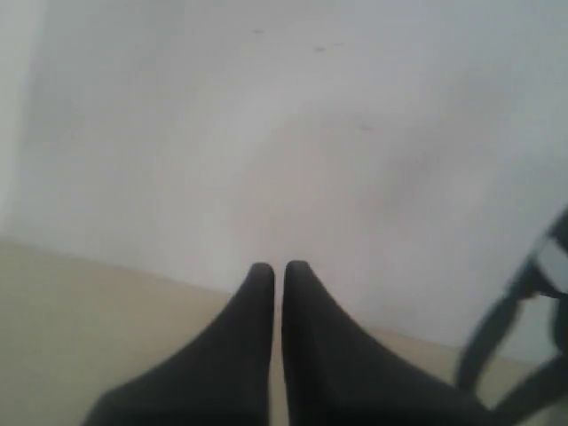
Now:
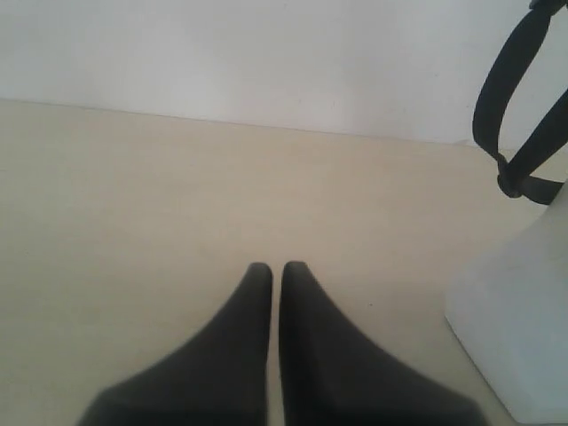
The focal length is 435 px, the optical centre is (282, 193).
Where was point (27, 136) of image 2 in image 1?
[66, 295]
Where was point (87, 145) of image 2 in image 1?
[116, 310]
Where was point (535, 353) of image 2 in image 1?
out of view
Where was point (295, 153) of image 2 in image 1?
hidden
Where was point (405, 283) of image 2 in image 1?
out of view
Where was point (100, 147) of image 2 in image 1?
[127, 315]
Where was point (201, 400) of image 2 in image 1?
on the gripper
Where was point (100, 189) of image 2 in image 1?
[120, 362]
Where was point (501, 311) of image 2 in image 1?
out of view
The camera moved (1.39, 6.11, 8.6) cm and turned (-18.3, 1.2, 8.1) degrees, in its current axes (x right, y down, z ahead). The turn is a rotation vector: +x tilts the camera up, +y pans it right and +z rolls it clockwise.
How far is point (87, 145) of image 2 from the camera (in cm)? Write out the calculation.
In image 1: (116, 310)
Lens distortion: small
Corrected for the turn = (116, 310) rotated by (18.3, -1.2, -8.1) degrees = (120, 191)
Shift in y = 191 - 145 = 46 px
Pixels from centre = 191 - 193 = -2 px
Depth = (focal length * move down - pixels from centre * move ahead) / shift = (435 * 6.11 - (-2) * 8.6) / 46 = (2657.85 - (-17.2)) / 46 = 2675.05 / 46 = 58.2 cm
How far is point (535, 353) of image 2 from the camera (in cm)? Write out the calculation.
In image 1: out of view, so can't triangulate
Depth by eye ≈ 31.1 cm
